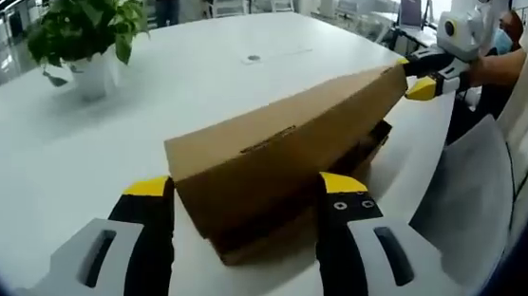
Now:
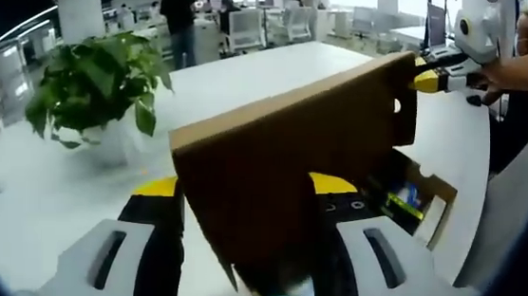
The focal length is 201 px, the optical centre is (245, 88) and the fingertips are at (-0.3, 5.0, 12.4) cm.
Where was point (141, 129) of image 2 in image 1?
[119, 58]
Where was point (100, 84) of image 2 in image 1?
[91, 17]
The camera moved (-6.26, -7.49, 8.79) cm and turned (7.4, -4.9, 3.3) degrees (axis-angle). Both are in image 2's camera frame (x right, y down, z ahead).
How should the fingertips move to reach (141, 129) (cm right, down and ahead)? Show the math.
Match in image 1: (119, 58)
Lens distortion: too large to triangulate
Estimated depth ≈ 31.6 cm
Right of the camera ≈ -18.3 cm
Down from the camera ≈ 7.2 cm
From the fingertips = (right, down, depth) - fingertips = (-18.3, 7.2, 31.6) - (-0.3, 5.0, 12.4) = (-18.0, 2.2, 19.2) cm
Between the fingers? no
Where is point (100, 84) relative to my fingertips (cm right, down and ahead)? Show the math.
Match in image 1: (91, 17)
Lens distortion: too large to triangulate
Estimated depth ≈ 24.5 cm
Right of the camera ≈ -21.9 cm
Down from the camera ≈ -0.6 cm
From the fingertips = (right, down, depth) - fingertips = (-21.9, -0.6, 24.5) - (-0.3, 5.0, 12.4) = (-21.6, -5.6, 12.1) cm
Between the fingers? no
